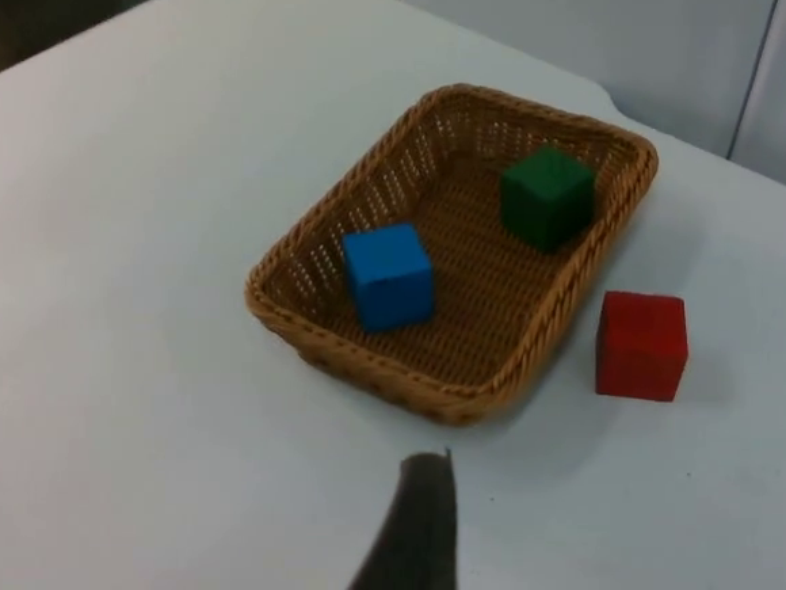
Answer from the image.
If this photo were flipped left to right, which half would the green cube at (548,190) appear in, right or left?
left
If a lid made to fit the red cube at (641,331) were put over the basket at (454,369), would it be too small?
yes
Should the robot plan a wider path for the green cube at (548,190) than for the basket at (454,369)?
no
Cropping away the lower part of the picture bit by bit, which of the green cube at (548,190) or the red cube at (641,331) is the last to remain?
the green cube
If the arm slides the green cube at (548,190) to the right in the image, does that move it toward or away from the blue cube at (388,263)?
away from
